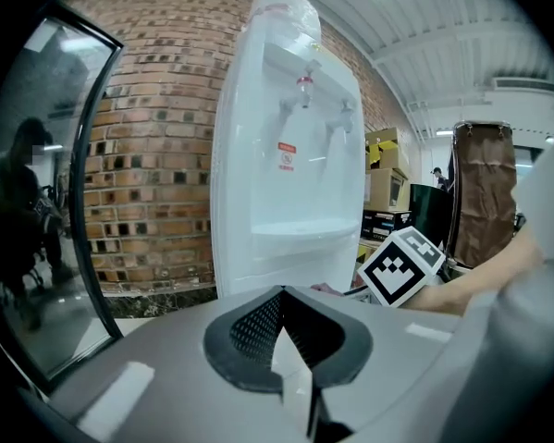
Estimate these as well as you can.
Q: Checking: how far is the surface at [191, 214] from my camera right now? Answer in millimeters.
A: around 479mm
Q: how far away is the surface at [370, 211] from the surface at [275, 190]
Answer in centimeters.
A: around 71.5cm
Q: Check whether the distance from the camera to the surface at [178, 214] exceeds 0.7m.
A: no
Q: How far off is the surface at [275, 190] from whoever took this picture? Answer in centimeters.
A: around 20.1cm
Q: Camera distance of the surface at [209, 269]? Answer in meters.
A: around 0.541m
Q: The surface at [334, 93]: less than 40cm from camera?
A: yes
